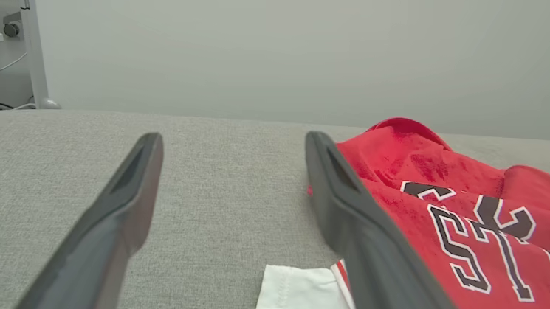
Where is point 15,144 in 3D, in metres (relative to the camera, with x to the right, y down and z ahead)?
(-0.275, -0.009, 0.345)

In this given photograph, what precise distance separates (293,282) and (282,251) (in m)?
0.027

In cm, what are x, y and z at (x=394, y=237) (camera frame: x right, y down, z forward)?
(2.3, 1.6, 7.6)

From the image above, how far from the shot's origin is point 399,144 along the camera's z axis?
0.414 m

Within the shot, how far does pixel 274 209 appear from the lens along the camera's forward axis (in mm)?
326

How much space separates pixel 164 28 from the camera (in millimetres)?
609

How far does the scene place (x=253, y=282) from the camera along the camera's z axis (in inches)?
10.30

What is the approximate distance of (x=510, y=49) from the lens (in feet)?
2.387

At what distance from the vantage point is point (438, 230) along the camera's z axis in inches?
12.61

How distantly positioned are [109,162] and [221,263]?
0.523 ft

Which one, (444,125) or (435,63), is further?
(444,125)

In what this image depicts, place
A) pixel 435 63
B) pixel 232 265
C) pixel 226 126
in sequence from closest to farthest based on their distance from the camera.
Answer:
pixel 232 265, pixel 226 126, pixel 435 63

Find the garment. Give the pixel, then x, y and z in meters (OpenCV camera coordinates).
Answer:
(521,249), at (0.190, 0.073, 0.316)

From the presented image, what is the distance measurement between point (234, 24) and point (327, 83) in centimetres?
21.5

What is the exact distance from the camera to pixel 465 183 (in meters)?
0.390

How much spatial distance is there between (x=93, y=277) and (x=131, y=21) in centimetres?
63.1

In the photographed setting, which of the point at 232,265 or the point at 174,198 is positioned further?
the point at 174,198

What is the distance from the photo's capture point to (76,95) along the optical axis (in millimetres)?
661
